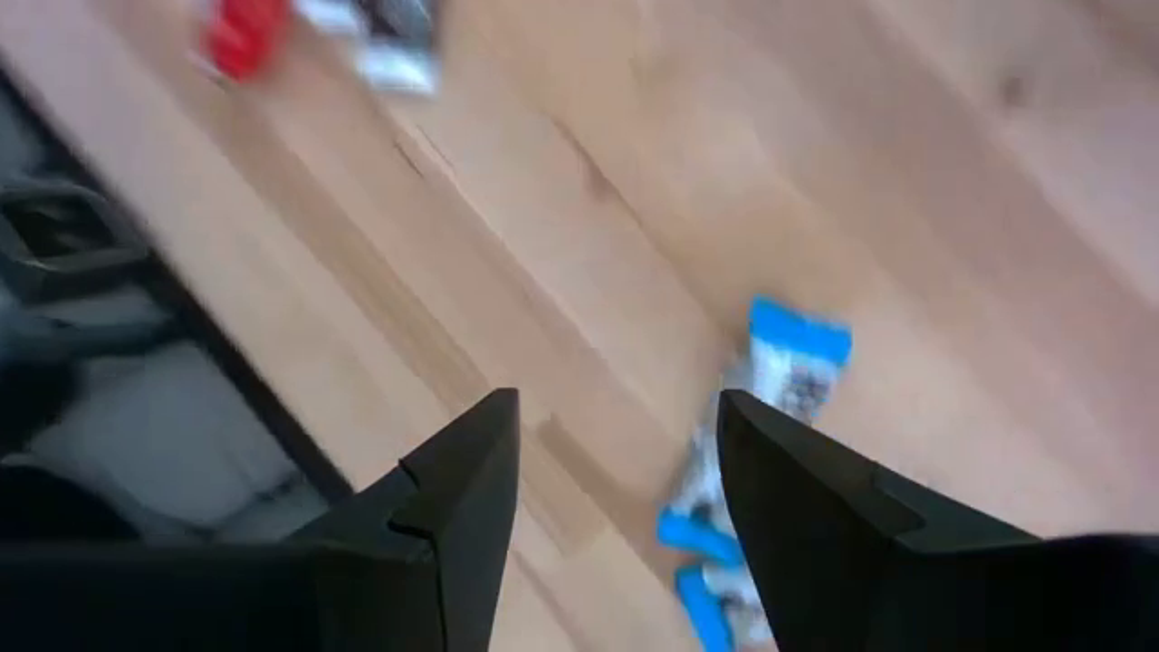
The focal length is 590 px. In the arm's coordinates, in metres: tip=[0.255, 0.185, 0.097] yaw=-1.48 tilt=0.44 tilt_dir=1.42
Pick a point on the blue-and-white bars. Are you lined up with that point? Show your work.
Blue-and-white bars: at (779, 388)
Where the gripper would land: (734, 308)
Gap right in the picture: about 0.017 m
Gap up in the picture: about -0.020 m
Picture right, in the arm's axes = (cos(yaw), sin(yaw)) = (cos(-1.48), sin(-1.48)) = (0.091, -0.996)
Picture up, in the arm's axes = (-sin(yaw), cos(yaw)) = (0.996, 0.091)
Move = gap right * picture right + gap up * picture up = 0.017 * (0.091, -0.996) + (-0.020) * (0.996, 0.091) = (-0.018, -0.019) m
Goal = tip + move = (0.255, 0.185) + (-0.018, -0.019) = (0.237, 0.166) m
Length of the move = sqrt((-0.018)^2 + (-0.019)^2) = 0.026 m
Lined up (within 0.02 m)? 0.026 >= 0.02, so no
